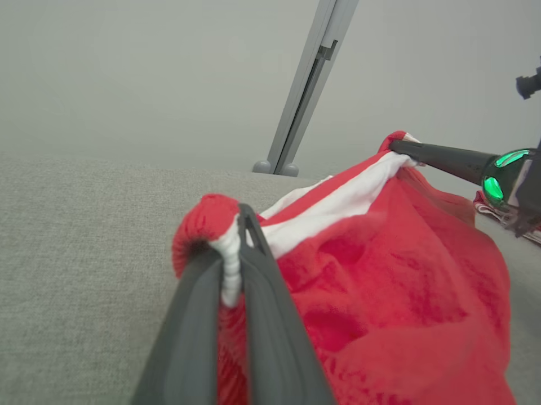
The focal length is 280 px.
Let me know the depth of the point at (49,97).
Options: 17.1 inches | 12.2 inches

17.1 inches

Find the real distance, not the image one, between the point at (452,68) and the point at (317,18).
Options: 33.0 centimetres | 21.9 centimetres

33.0 centimetres

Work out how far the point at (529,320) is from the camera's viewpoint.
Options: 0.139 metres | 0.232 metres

0.232 metres

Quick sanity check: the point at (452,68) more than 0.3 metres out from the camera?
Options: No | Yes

Yes

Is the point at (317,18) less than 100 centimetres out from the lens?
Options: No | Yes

Yes

